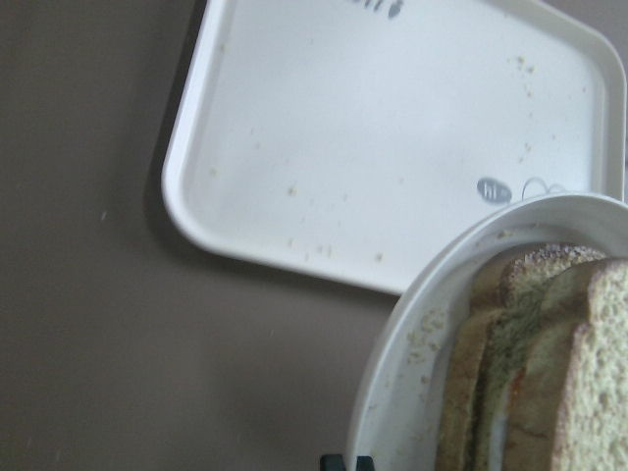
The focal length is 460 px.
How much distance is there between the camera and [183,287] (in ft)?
0.74

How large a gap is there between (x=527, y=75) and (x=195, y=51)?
0.24 m

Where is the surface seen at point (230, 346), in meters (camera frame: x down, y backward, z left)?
(0.056, -0.235, 0.043)

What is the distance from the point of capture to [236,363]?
23.4 cm

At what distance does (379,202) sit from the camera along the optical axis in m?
0.28

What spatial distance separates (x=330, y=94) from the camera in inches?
10.84

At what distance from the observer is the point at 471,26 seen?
0.32 m

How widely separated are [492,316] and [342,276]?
10.5 cm

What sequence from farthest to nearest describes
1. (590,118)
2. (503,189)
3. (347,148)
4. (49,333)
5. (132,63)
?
(590,118), (503,189), (347,148), (132,63), (49,333)

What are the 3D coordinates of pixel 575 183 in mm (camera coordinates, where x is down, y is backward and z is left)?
(-41, -340, -195)

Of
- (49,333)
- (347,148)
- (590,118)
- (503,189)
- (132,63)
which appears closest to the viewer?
(49,333)

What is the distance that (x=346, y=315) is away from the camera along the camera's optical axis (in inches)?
9.97

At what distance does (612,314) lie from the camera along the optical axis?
15.2cm

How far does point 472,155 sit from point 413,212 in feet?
0.21

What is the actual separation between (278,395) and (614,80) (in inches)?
14.36

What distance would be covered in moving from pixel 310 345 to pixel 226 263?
0.211 feet

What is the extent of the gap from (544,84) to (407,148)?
0.458ft

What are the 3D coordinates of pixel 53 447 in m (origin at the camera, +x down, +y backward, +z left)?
(0.093, -0.202, 0.116)

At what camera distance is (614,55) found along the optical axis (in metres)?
0.38

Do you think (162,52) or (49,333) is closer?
(49,333)

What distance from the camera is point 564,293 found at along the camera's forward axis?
160mm

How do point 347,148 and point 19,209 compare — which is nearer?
point 19,209
